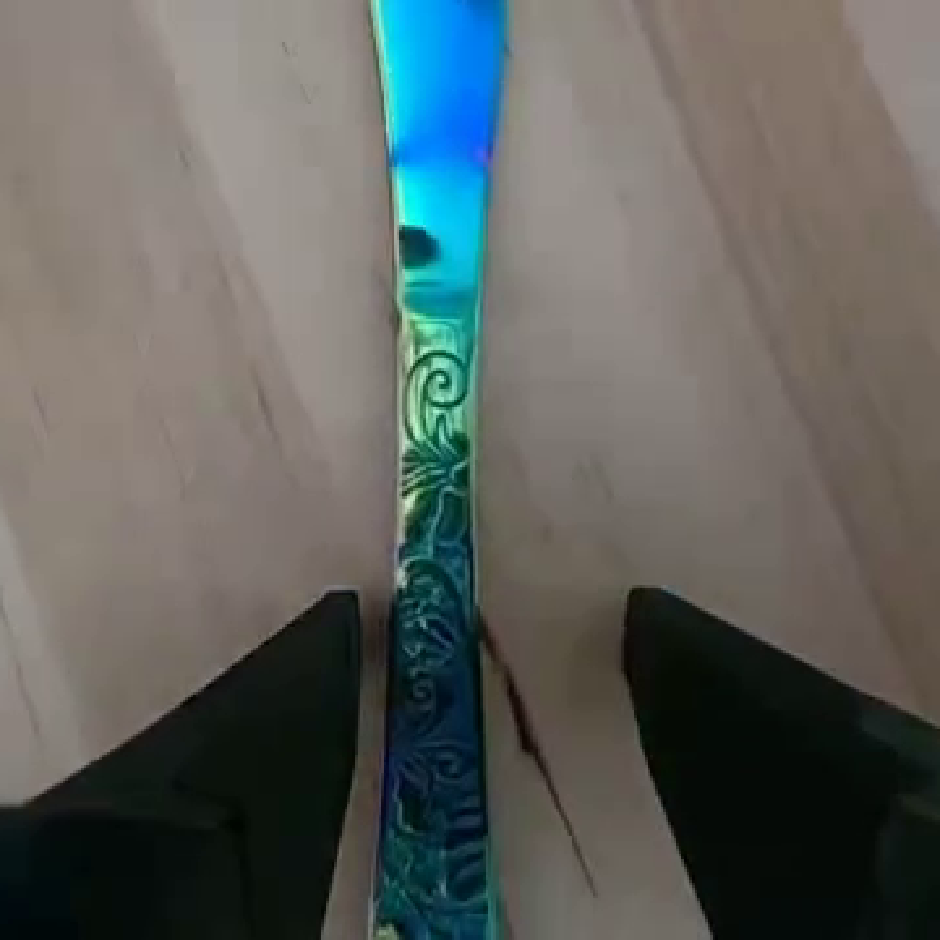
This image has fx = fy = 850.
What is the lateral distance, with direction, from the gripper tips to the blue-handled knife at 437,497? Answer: Left by 7 mm
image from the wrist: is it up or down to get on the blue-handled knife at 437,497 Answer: Up
